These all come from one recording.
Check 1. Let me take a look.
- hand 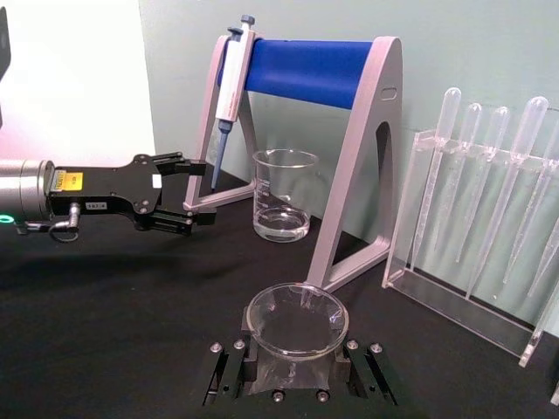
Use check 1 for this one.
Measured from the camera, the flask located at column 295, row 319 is 163 millimeters away.
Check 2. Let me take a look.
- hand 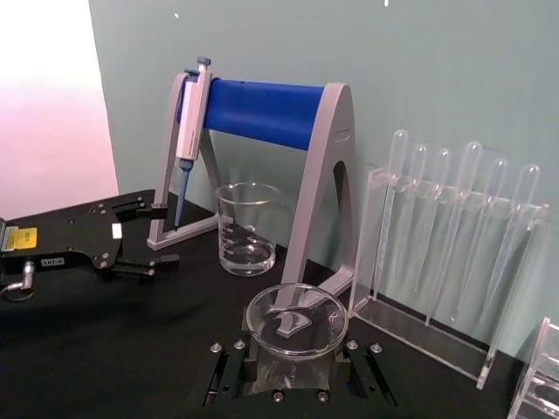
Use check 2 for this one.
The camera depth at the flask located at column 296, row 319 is 163 millimeters.
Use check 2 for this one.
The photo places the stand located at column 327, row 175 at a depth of 359 millimeters.
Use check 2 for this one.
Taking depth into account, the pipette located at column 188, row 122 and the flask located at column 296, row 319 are 364 millimeters apart.
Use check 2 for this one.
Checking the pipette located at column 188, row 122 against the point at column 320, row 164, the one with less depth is the point at column 320, row 164.
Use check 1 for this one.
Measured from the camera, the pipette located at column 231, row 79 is 454 millimeters away.
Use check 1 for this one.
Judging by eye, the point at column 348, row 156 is 346 millimeters from the camera.
